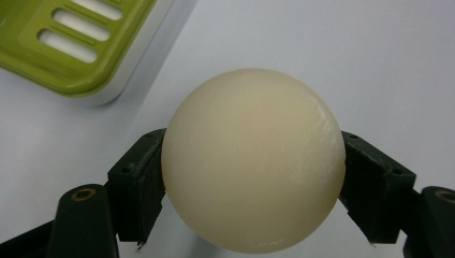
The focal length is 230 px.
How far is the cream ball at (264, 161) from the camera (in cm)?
7.9
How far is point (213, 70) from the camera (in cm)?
16.9
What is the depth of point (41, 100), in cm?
15.4
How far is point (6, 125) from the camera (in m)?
0.15
